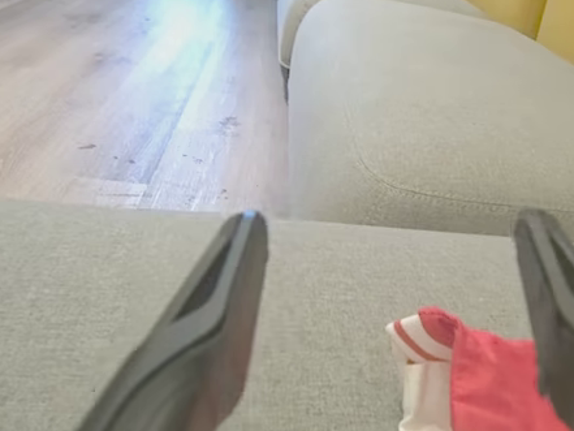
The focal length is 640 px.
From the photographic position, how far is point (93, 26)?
7.407ft

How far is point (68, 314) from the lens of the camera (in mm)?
303

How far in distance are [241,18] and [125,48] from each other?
0.799 metres

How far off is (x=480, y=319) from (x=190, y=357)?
0.271 m

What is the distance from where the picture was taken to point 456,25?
1.274 metres

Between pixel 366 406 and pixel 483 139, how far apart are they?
1.509 feet

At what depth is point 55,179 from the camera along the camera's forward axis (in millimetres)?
1236

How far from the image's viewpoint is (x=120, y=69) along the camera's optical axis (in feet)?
6.168

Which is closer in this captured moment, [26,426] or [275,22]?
[26,426]

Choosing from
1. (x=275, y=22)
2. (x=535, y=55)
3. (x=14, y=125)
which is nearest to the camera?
(x=535, y=55)

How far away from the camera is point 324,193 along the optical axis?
2.224ft

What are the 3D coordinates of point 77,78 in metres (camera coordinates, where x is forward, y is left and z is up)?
(1.745, 0.541, 0.361)

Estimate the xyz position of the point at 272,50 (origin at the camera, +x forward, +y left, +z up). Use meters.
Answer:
(2.356, 0.050, 0.612)

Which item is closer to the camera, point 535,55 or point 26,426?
point 26,426

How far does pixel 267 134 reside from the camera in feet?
5.187

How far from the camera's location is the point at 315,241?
1.310ft

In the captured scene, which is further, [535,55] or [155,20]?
[155,20]

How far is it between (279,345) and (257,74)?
182.8 cm

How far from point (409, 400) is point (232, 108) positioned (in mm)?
1514

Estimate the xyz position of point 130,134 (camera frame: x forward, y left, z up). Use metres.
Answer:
(1.462, 0.338, 0.180)

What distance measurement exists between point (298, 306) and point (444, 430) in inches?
4.02

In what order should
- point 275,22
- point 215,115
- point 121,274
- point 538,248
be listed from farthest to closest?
point 275,22
point 215,115
point 121,274
point 538,248

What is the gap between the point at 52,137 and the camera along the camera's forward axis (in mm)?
1404
